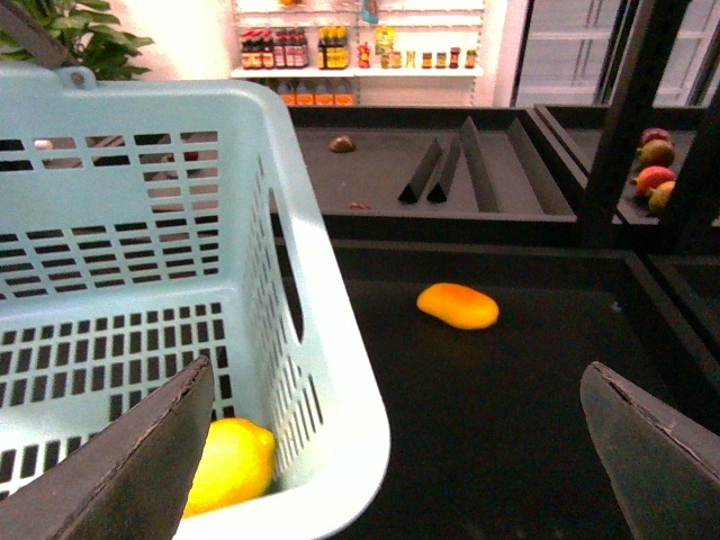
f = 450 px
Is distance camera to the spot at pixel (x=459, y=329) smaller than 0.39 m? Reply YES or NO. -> NO
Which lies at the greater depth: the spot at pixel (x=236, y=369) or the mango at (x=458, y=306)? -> Seen from the camera, of the spot at pixel (x=236, y=369) and the mango at (x=458, y=306) the further one is the mango at (x=458, y=306).
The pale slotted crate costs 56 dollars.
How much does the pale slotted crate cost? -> The pale slotted crate costs 56 dollars.
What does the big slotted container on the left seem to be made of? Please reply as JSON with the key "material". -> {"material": "plastic"}
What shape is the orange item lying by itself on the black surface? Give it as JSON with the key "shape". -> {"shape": "elongated oval"}
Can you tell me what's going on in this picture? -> A robot's gripper reaches over black display bins in what looks like a shop, with a pale slotted crate holding a yellow fruit-like item on the left and shelves of bottles and jars in the background.
